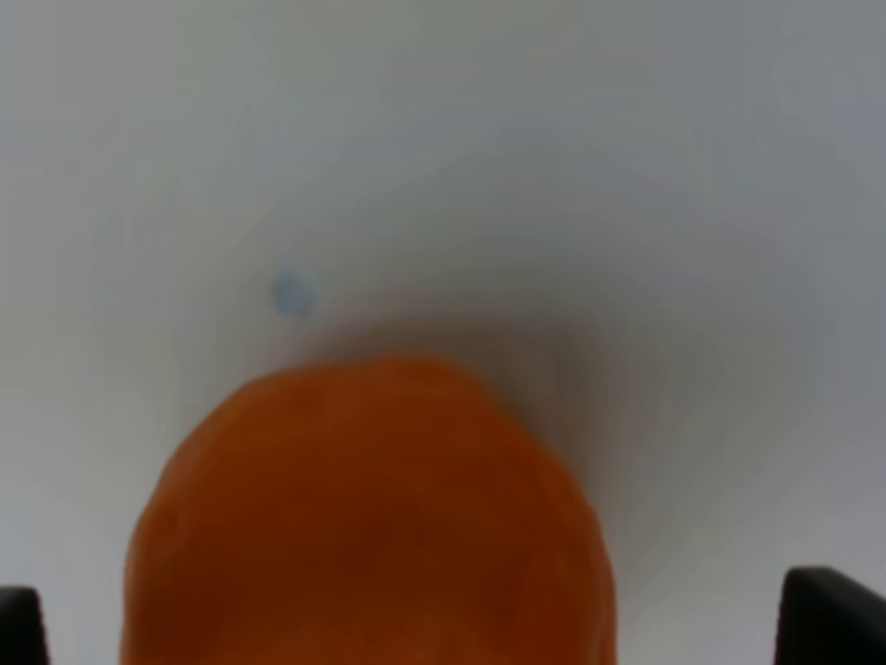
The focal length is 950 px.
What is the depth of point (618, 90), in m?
0.158
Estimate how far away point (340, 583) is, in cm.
12.0
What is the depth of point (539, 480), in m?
0.136
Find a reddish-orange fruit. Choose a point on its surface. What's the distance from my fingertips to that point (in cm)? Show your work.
Where the fingertips would meet: pixel (415, 630), depth ≈ 12.0 cm
Reddish-orange fruit: pixel (368, 575), depth ≈ 12.1 cm
Forward = object depth - fingertip depth = 12.1 - 12.0 = 0.1 cm
Right of the fingertips ≈ -0.6 cm
Down from the fingertips ≈ -0.7 cm
Distance = √(forward² + right² + down²) = √(0.1² + (-0.6)² + (-0.7)²) = 0.9 cm
